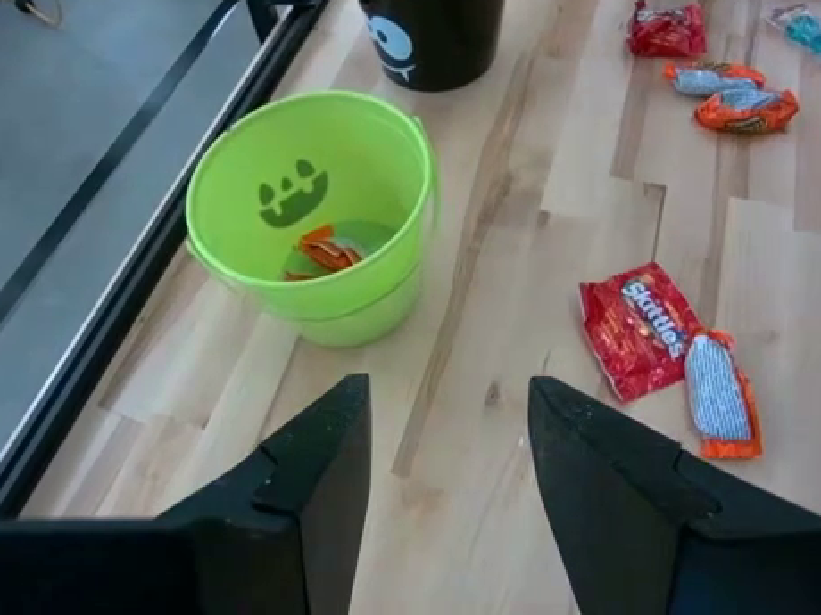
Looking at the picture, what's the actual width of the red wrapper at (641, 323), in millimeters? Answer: ~70 millimeters
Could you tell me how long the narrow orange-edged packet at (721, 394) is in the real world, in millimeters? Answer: ~76 millimeters
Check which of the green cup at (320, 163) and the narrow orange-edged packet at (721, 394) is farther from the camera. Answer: the green cup
